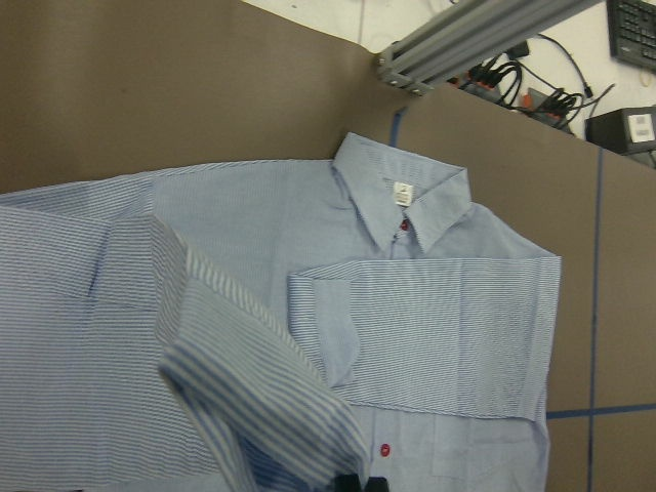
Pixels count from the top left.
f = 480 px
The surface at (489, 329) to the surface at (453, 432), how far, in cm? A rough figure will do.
13
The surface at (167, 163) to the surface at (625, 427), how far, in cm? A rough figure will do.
77
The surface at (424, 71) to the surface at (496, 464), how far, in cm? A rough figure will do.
47
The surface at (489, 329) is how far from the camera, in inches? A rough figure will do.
23
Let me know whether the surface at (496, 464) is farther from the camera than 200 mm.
yep
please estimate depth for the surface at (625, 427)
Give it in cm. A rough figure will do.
74
